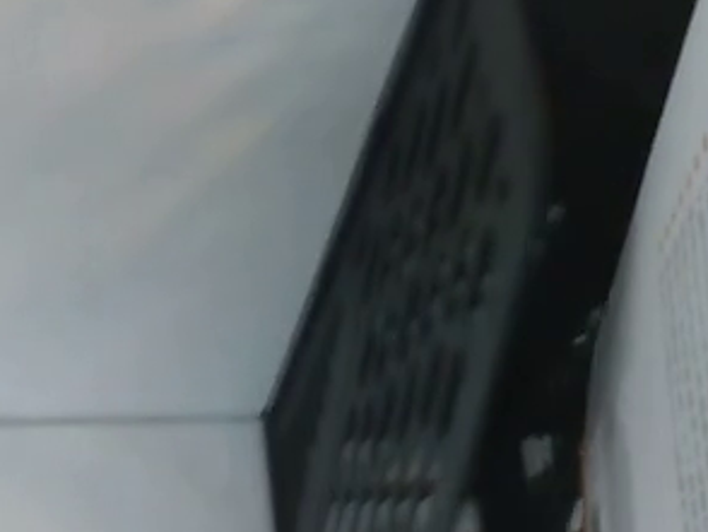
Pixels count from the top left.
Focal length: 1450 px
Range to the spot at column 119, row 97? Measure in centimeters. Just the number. 36.6
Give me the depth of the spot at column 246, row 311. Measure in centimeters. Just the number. 46.1
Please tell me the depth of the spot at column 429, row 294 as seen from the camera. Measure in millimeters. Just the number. 337
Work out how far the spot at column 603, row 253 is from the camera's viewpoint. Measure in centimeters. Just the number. 43.2
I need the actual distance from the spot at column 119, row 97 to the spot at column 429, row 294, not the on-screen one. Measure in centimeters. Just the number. 9.4
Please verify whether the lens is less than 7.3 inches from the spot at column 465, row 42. no
